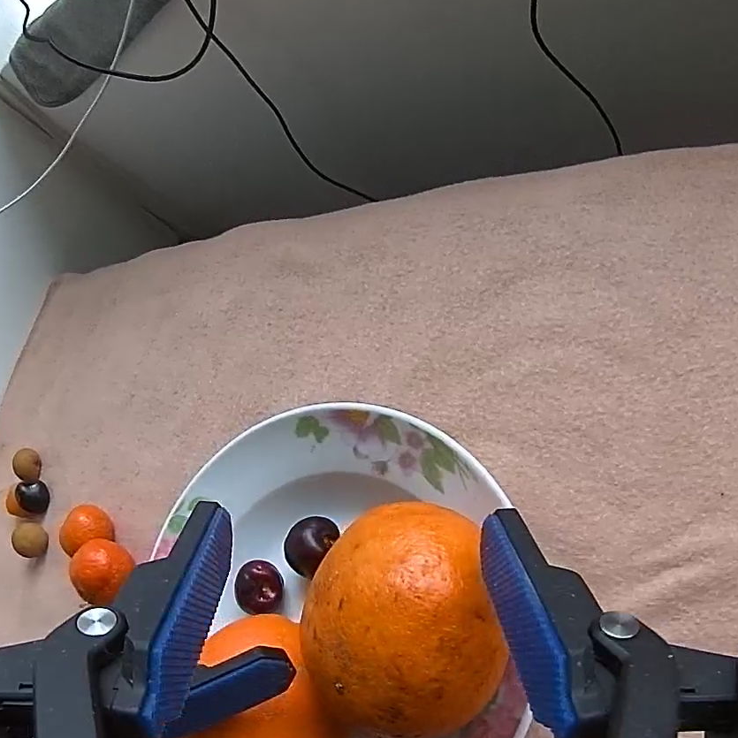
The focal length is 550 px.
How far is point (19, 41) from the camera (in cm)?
36.4
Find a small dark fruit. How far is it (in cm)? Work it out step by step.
Location: (313, 536)
Edge pixels: (290, 568), (325, 517)
Apparent span = sqrt((325 - 290)**2 + (568 - 517)**2) = 62 px
Physical span ~ 2.5 cm
Depth = focal length * physical span / apparent span = 550 * 2.5 / 62 = 22.2 cm
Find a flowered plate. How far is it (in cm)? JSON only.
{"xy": [333, 460], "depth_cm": 21.8}
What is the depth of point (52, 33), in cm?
34.5
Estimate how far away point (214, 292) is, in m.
0.335
